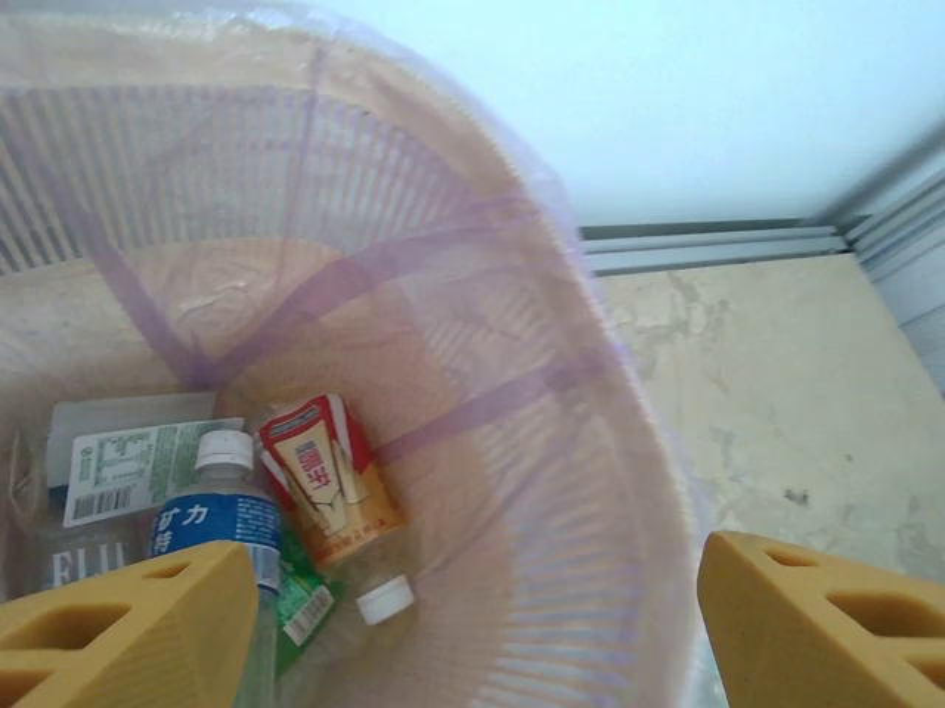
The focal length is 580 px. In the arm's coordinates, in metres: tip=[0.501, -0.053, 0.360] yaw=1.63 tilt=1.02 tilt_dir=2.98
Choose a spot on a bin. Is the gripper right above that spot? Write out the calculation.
Bin: at (488, 370)
Spot straight below the gripper: (305, 644)
Error right in the picture: about 0.039 m
Error up in the picture: about 0.090 m
Picture right, in the arm's axes = (cos(yaw), sin(yaw)) = (cos(1.63), sin(1.63)) = (-0.059, 0.998)
Picture up, in the arm's axes = (-sin(yaw), cos(yaw)) = (-0.998, -0.059)
Move = error right * picture right + error up * picture up = 0.039 * (-0.059, 0.998) + 0.090 * (-0.998, -0.059) = (-0.092, 0.034) m
New position = tip + move = (0.501, -0.053) + (-0.092, 0.034) = (0.409, -0.019) m
Length of the move = sqrt((-0.092)^2 + 0.034^2) = 0.098 m
Lined up (within 0.02 m)? 0.098 >= 0.02, so no
